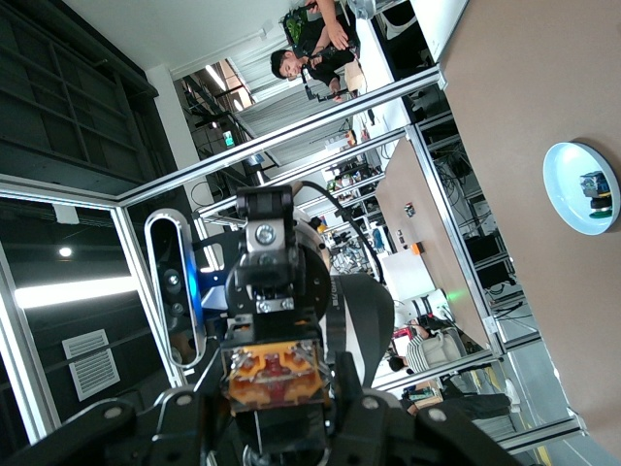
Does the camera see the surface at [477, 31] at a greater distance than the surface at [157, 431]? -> yes
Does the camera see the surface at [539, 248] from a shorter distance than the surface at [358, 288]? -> no
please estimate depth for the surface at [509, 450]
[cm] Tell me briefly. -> The depth is 111.0 cm.
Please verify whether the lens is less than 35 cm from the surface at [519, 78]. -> no
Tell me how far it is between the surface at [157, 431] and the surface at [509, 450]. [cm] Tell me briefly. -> They're about 132.7 cm apart.
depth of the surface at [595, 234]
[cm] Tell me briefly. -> The surface at [595, 234] sits about 68.8 cm away.
